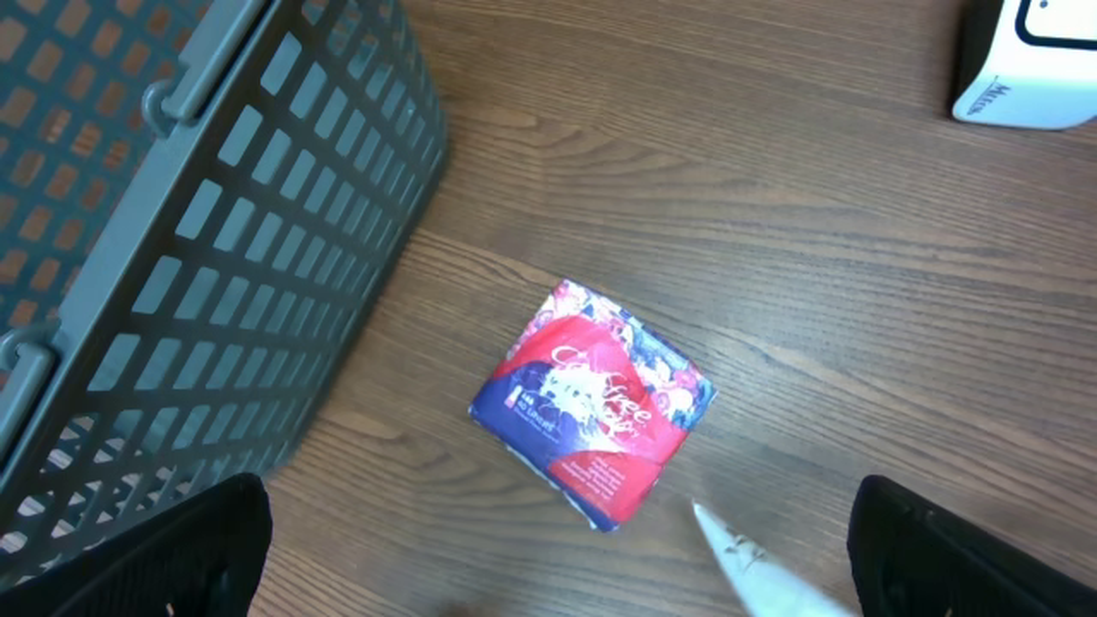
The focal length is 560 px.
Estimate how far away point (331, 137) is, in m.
0.30
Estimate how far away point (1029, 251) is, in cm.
39.9
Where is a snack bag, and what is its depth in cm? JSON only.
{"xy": [592, 401], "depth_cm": 36.9}
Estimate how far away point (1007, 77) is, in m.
0.37
